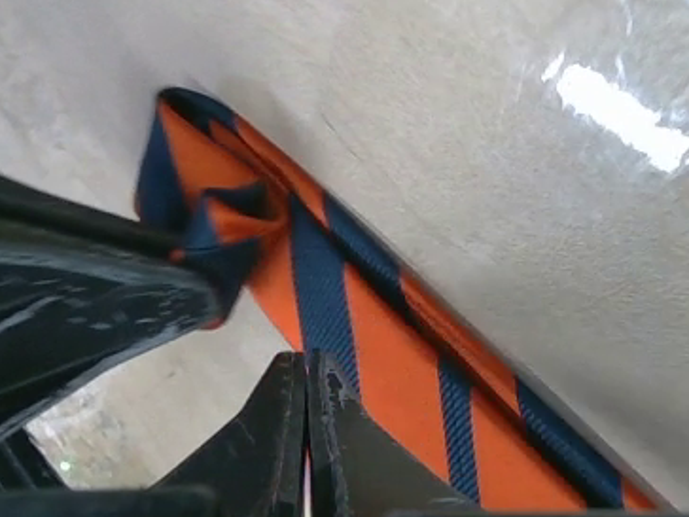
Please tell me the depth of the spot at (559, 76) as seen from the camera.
around 13.7 cm
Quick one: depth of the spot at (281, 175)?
around 18.7 cm
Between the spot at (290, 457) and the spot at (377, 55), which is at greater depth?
the spot at (377, 55)
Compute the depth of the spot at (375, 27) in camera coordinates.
around 16.1 cm
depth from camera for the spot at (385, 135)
around 16.7 cm
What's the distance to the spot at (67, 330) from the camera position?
around 15.9 cm
